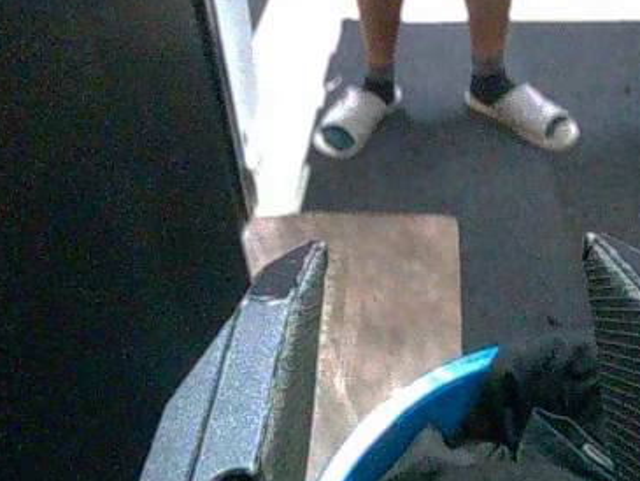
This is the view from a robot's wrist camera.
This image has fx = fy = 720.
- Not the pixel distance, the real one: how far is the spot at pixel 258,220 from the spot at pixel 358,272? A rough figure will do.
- 0.19m.
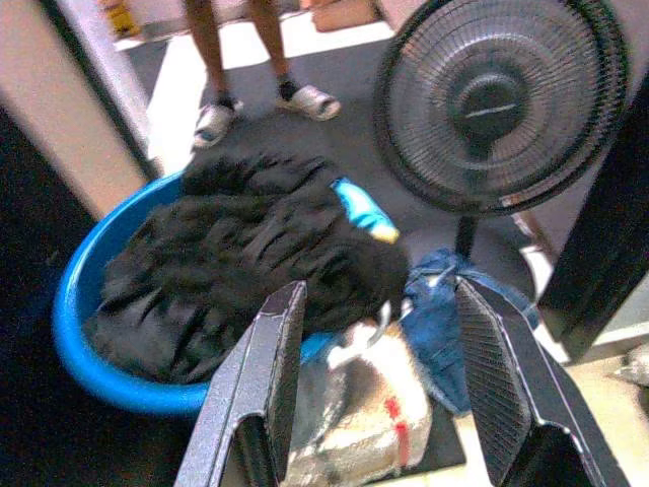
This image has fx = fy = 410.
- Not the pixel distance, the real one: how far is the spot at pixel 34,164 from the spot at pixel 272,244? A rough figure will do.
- 0.28m.
